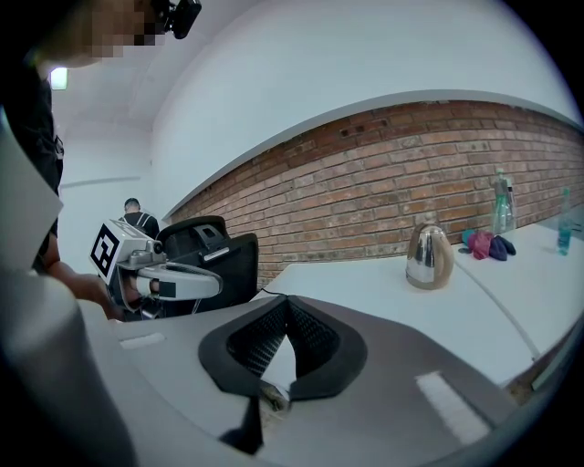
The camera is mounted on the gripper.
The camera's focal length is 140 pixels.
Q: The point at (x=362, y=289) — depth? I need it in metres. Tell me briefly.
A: The point at (x=362, y=289) sits 0.44 m from the camera.
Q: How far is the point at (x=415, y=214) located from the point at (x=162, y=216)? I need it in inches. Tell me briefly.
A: The 3D distance between the point at (x=415, y=214) and the point at (x=162, y=216) comes to 99 in.
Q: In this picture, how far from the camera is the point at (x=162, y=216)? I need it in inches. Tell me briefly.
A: The point at (x=162, y=216) is at a depth of 59 in.
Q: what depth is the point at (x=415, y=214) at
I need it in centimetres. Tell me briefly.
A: The point at (x=415, y=214) appears at a camera distance of 51 cm.
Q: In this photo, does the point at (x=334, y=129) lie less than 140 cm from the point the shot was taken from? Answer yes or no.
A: yes
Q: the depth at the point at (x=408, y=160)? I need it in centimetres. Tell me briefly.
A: The estimated depth of the point at (x=408, y=160) from the camera is 48 cm.
